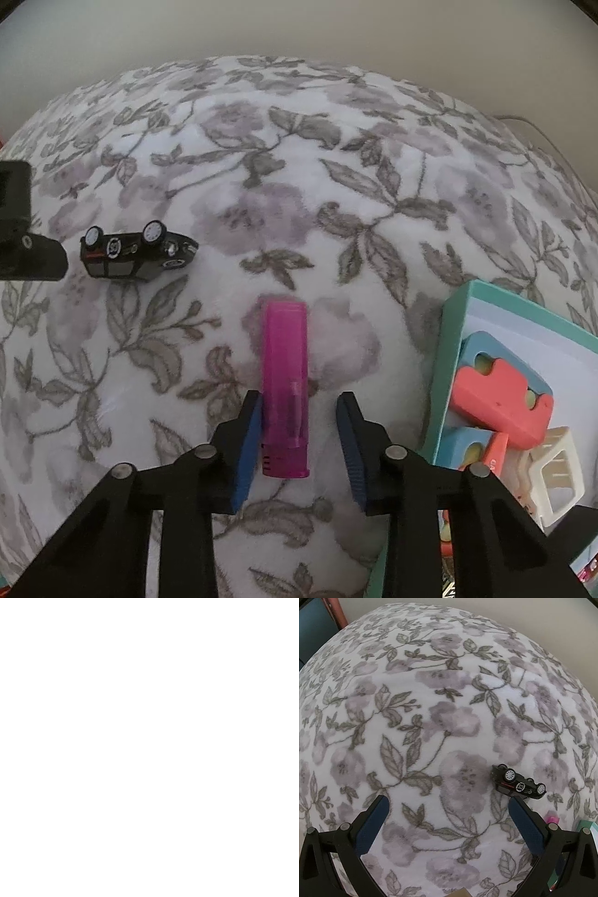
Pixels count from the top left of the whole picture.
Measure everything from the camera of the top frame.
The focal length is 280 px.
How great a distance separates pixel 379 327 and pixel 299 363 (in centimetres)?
4.6

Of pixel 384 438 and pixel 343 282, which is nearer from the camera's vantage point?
pixel 384 438

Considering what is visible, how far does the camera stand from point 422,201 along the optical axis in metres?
0.171

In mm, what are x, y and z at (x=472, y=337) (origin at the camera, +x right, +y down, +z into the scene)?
(83, 17, 115)

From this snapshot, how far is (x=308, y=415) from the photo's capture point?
0.116m

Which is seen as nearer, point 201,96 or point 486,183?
point 486,183

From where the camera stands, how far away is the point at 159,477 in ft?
0.200

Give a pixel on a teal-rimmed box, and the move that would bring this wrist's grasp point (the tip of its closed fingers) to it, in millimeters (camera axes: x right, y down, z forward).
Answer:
(453, 368), offset (62, -21, -26)

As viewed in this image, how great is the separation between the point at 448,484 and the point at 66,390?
0.638ft

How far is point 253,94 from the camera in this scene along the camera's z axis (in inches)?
8.94

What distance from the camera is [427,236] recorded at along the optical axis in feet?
0.523

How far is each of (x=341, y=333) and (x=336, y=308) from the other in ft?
0.044

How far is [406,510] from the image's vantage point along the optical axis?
1.96 inches

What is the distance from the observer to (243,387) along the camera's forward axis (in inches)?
4.99

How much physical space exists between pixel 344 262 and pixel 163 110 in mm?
255

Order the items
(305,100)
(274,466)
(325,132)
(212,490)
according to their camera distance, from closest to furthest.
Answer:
(212,490) → (274,466) → (325,132) → (305,100)

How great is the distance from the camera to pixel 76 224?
0.170 metres

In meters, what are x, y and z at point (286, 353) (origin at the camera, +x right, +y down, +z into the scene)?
(-0.006, 0.023, 0.121)

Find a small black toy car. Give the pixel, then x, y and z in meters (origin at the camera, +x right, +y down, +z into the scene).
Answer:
[135, 255], at (-0.082, -0.024, 0.125)
